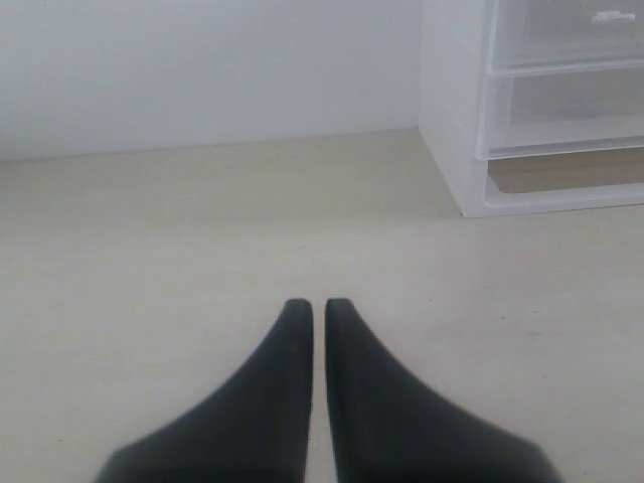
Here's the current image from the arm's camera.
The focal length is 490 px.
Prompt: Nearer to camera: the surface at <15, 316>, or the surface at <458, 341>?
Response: Going with the surface at <458, 341>.

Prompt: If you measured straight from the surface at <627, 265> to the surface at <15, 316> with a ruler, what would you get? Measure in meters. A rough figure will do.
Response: Best guess: 0.50 m.

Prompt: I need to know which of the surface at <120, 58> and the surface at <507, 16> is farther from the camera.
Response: The surface at <120, 58>, by depth.

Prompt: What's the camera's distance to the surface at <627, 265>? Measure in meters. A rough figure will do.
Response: That's 0.41 m.

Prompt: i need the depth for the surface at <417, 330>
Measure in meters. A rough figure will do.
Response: That's 0.36 m.

